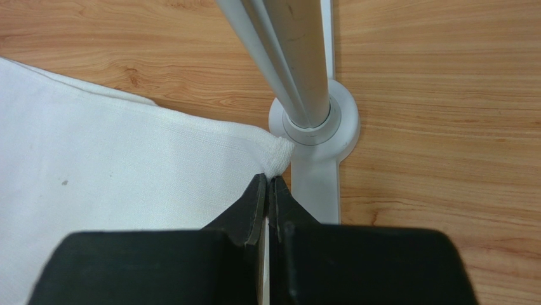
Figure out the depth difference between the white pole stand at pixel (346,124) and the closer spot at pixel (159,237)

That's about 5.1 inches.

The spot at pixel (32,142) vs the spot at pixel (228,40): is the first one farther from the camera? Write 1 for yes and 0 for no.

1

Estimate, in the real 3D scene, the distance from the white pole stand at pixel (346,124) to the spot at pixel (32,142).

12.2 inches or so.

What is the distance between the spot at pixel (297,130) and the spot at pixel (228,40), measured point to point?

I get 4.8 inches.

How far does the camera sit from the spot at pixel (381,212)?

Roughly 6.9 inches from the viewpoint.

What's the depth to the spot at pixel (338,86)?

6.6 inches.

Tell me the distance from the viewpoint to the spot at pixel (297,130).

That's 6.1 inches.

